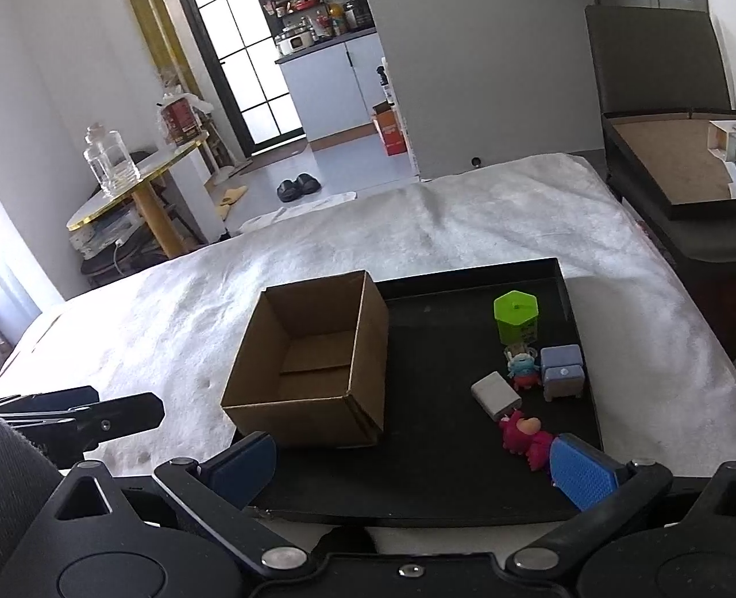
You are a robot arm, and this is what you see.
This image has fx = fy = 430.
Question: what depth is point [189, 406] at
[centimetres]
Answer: Approx. 56.0 cm

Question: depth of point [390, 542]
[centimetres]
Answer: Approx. 33.6 cm

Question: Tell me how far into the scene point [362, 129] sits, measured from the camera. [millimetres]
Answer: Approx. 2695 mm

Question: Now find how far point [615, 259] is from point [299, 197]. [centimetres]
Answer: Approx. 191.5 cm

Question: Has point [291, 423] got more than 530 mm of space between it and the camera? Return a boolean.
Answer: False

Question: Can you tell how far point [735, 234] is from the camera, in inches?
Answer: Approx. 19.0 in

